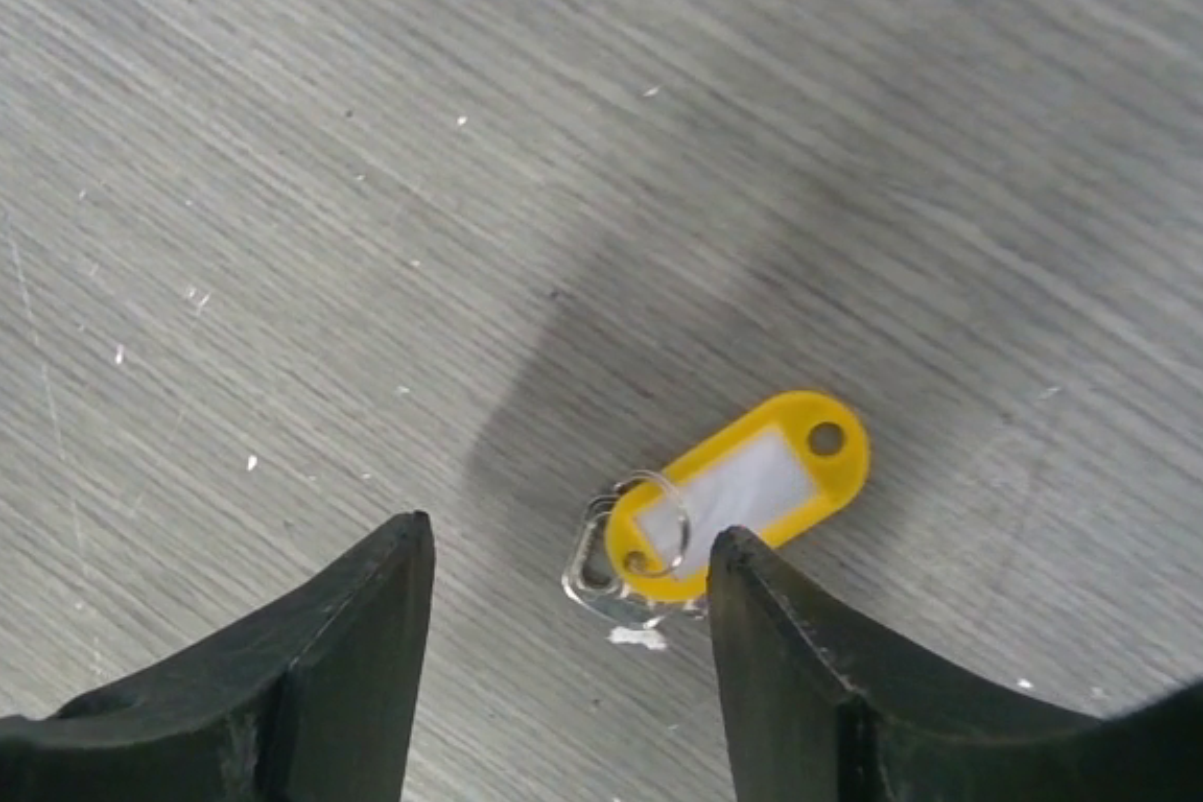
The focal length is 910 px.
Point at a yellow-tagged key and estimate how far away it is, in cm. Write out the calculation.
Pixel: (769, 475)
Edge pixels: (619, 573), (857, 419)
Apparent size = √((857 − 619)² + (573 − 419)²) = 283 px
True size ≈ 4.9 cm
Distance from the camera = focal length × true size / apparent size = 910 × 4.9 / 283 = 15.8 cm
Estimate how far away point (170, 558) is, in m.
0.189
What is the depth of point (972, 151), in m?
0.138
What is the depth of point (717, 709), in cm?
16.9
